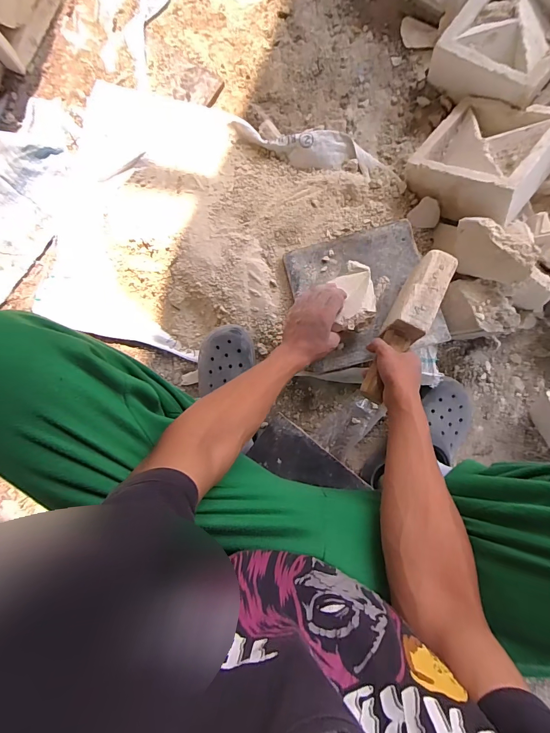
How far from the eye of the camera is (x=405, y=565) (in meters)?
0.346

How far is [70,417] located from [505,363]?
2.473 feet

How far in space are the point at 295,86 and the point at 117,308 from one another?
24.06 inches

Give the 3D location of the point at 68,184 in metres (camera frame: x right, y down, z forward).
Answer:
(-0.462, -0.407, 0.791)

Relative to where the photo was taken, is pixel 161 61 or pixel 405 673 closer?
pixel 405 673

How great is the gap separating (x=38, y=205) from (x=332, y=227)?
656 mm

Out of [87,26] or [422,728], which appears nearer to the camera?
[422,728]

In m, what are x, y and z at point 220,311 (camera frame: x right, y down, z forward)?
(-0.108, -0.109, 0.698)

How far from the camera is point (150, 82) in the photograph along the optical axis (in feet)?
2.513

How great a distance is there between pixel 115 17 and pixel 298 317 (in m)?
0.836

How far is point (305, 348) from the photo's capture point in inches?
21.32

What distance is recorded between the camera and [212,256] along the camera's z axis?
2.256ft

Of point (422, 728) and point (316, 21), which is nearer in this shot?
point (422, 728)

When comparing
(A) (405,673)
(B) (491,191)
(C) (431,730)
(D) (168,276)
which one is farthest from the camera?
(D) (168,276)

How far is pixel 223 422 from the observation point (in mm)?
374

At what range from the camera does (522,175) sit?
569 millimetres

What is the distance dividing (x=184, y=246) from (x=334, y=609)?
0.640 meters

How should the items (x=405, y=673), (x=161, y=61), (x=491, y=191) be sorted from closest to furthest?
(x=405, y=673) < (x=491, y=191) < (x=161, y=61)

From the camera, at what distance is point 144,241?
72.1 cm

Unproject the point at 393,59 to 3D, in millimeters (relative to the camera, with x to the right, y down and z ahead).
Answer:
(249, -645, 741)

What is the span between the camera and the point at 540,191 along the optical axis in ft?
2.199

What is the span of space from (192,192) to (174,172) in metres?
0.069

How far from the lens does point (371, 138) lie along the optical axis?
0.728m
